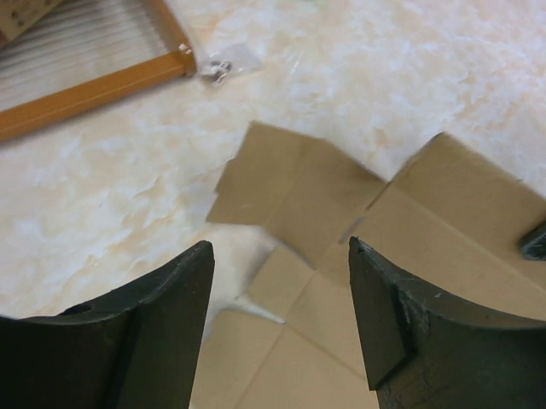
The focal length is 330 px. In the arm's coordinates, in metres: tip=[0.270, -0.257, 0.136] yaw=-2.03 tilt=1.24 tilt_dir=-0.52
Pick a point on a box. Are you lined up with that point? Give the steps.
Box: at (450, 219)
Going straight down, the gripper lands at: (254, 284)
Error right in the picture ≈ 0.111 m
Error up in the picture ≈ 0.029 m
Picture right, in the arm's axes = (cos(yaw), sin(yaw)) = (cos(-2.03), sin(-2.03)) = (-0.443, -0.896)
Picture up, in the arm's axes = (-sin(yaw), cos(yaw)) = (0.896, -0.443)
Move = error right · picture right + error up · picture up = 0.111 · (-0.443, -0.896) + 0.029 · (0.896, -0.443) = (-0.023, -0.112) m
Goal = tip + move = (0.270, -0.257) + (-0.023, -0.112) = (0.247, -0.369) m
Distance to move = √((-0.023)² + (-0.112)²) = 0.114 m
Lined up (within 0.02 m)? 0.114 ≥ 0.02, so no
